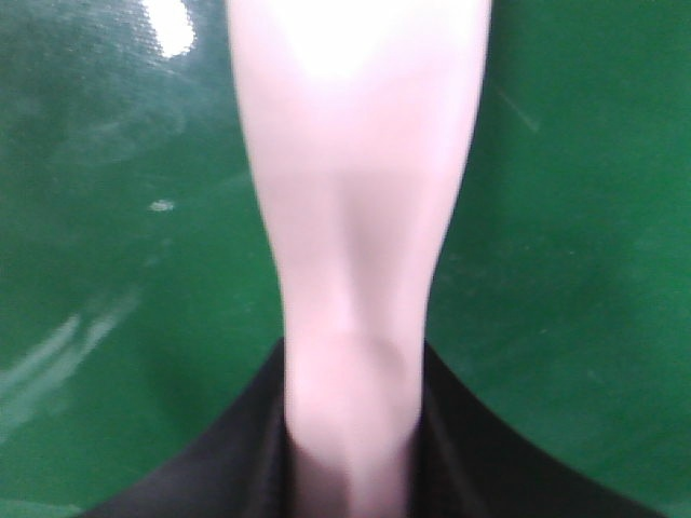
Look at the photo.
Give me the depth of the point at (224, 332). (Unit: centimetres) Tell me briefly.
16 cm from the camera.

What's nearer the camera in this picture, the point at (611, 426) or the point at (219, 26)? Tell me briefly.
The point at (219, 26) is in front.

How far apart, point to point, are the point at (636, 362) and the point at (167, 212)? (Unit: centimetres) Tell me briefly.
My estimate is 15 cm.

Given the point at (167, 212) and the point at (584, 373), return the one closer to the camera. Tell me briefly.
The point at (167, 212), it seems.

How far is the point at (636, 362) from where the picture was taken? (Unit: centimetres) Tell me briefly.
It's roughly 17 cm from the lens.

